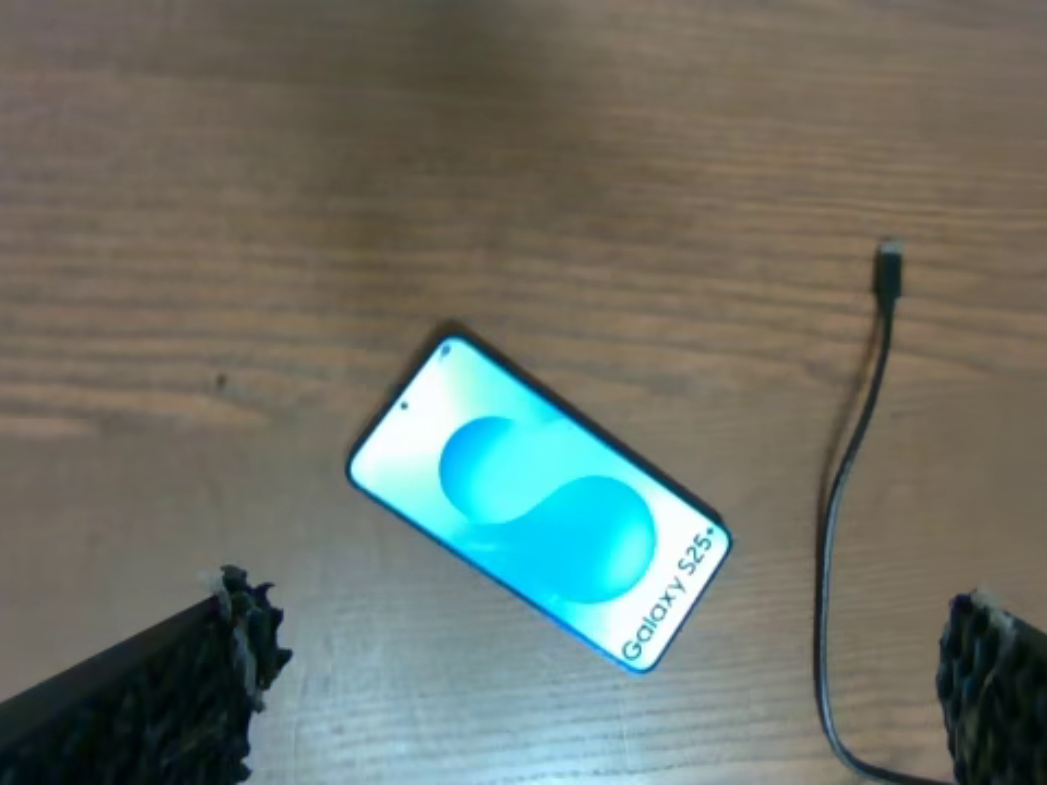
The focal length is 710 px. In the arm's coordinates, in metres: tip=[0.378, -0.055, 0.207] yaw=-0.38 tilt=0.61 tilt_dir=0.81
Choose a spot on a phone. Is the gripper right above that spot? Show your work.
Phone: at (483, 459)
Where the gripper would land: (488, 524)
Gap right in the picture ≈ -0.003 m
Gap up in the picture ≈ 0.027 m
Picture right, in the arm's axes = (cos(yaw), sin(yaw)) = (cos(-0.38), sin(-0.38)) = (0.929, -0.371)
Picture up, in the arm's axes = (-sin(yaw), cos(yaw)) = (0.371, 0.929)
Move = gap right × picture right + gap up × picture up = -0.003 × (0.929, -0.371) + 0.027 × (0.371, 0.929) = (0.007, 0.026) m
New position = tip + move = (0.378, -0.055) + (0.007, 0.026) = (0.385, -0.029) m
Length of the move = √(0.007² + 0.026²) = 0.027 m
Lined up (within 0.02 m)? 0.027 ≥ 0.02, so no
